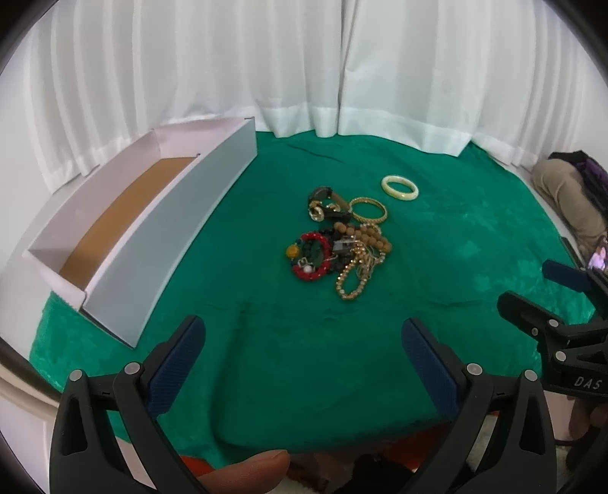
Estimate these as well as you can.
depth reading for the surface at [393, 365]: 0.206 metres.
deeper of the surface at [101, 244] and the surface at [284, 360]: The surface at [101, 244].
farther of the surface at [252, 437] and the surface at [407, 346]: The surface at [252, 437].
